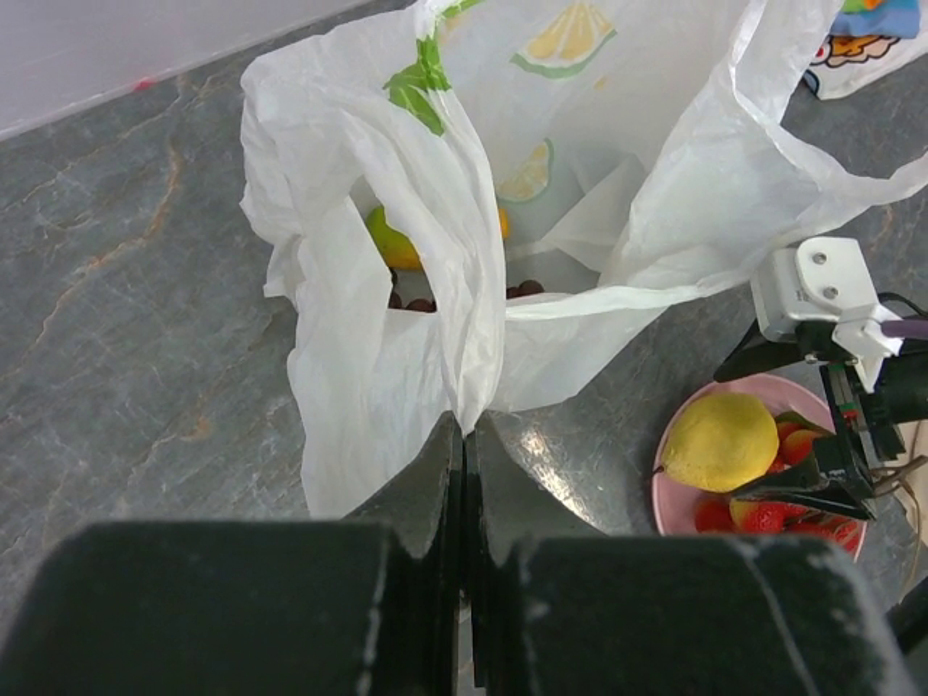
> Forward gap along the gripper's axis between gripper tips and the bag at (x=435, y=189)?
5.1 centimeters.
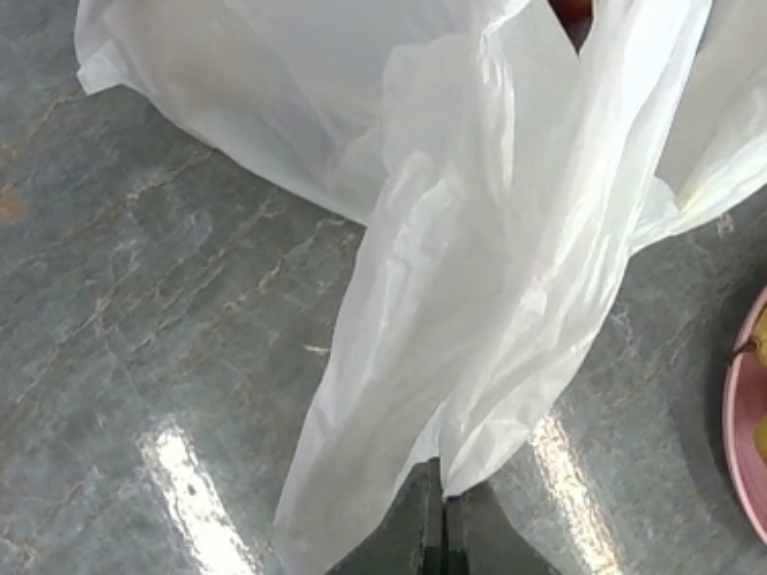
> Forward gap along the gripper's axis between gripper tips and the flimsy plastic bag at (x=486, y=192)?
3.9 centimeters.
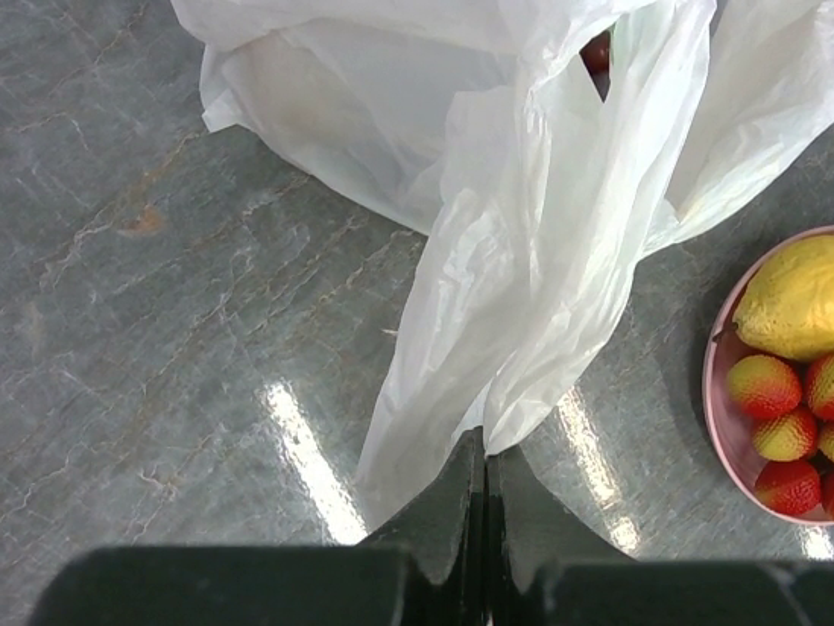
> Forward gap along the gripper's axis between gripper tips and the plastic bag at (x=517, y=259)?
3.3 centimeters.
